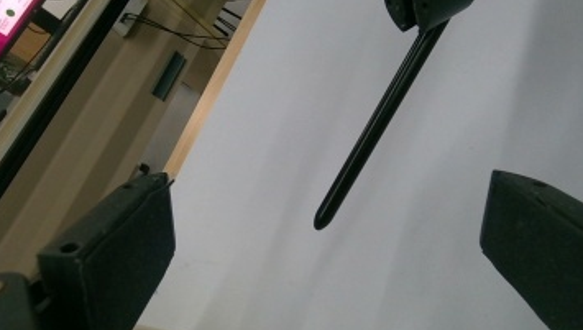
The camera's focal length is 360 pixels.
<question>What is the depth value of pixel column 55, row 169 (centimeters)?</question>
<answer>119.5</answer>
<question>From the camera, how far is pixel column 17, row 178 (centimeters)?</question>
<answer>111.9</answer>
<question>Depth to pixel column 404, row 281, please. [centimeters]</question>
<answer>17.6</answer>
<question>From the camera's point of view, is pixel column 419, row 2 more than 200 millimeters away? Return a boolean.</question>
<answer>False</answer>
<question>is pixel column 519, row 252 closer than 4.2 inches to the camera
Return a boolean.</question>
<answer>True</answer>
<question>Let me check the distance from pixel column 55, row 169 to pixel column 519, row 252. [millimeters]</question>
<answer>1402</answer>
